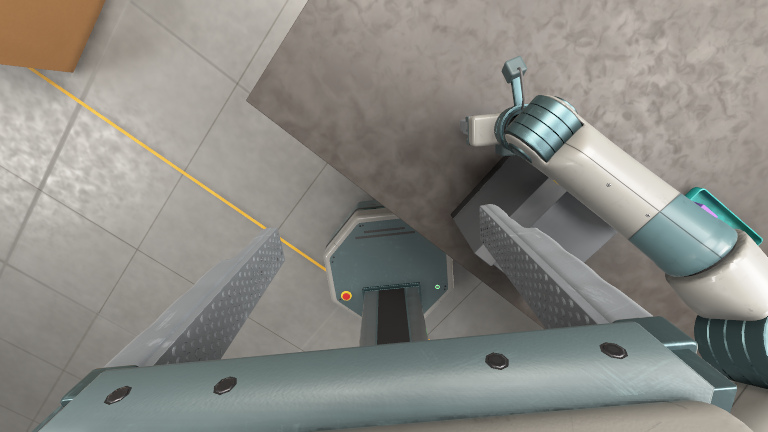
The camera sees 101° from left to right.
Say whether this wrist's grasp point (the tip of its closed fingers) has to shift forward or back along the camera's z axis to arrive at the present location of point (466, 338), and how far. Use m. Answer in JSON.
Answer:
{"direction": "back", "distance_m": 0.133}

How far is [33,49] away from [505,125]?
66.33 inches

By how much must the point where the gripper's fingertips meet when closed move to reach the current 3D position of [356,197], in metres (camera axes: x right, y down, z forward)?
(-0.130, -0.101, 1.333)

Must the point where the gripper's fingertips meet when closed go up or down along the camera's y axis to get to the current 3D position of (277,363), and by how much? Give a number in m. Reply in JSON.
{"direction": "down", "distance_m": 0.023}

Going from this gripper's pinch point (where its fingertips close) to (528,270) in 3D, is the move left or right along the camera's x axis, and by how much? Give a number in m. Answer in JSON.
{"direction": "right", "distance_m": 0.064}

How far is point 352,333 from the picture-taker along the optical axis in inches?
70.54

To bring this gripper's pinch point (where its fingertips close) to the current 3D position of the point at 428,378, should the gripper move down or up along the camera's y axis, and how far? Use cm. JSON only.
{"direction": "down", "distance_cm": 2.2}

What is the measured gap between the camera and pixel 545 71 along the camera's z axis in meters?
0.64

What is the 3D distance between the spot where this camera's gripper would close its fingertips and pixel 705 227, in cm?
37.0

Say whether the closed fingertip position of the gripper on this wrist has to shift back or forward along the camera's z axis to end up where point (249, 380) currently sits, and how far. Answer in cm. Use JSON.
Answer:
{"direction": "back", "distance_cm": 13.8}

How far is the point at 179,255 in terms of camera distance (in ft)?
5.38

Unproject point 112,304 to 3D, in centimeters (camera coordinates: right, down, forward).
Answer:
(-147.1, 48.0, 173.3)

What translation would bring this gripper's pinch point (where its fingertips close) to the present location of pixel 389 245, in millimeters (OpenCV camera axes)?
(26, 112, 1130)

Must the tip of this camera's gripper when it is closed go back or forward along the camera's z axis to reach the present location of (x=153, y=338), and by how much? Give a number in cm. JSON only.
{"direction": "back", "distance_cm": 10.2}

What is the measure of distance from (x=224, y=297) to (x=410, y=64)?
614 mm

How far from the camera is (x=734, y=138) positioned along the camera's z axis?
2.234 ft

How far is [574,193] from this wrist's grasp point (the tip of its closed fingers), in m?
0.31

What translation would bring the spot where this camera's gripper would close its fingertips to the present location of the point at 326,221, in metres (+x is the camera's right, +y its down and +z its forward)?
(-0.281, 0.016, 1.372)

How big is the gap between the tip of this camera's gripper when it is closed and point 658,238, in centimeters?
34.3

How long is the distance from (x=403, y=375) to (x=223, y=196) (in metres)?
1.67
